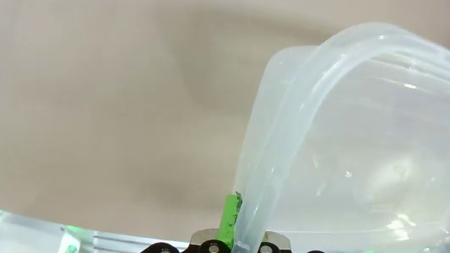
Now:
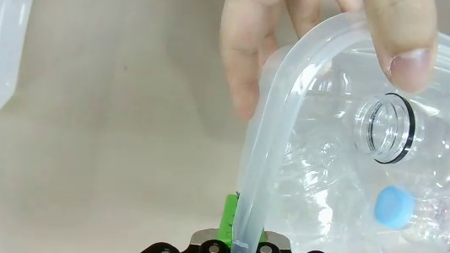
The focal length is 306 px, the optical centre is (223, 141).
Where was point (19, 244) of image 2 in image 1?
[12, 134]
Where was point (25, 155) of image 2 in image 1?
[37, 20]
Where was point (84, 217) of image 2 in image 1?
[88, 88]
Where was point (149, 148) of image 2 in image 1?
[164, 5]
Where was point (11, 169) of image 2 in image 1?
[18, 38]
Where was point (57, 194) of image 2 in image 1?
[63, 62]
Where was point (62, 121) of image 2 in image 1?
out of view
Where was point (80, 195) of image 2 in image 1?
[87, 61]
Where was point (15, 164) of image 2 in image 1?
[24, 31]
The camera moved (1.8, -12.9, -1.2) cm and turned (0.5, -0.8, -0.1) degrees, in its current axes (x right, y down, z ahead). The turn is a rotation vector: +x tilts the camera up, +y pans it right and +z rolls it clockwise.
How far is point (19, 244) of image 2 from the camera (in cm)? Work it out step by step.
In image 1: (12, 134)
Lens distortion: too large to triangulate
Depth: about 29.7 cm
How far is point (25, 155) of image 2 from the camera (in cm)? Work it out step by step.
In image 1: (37, 20)
Lens distortion: too large to triangulate
Depth: about 25.8 cm
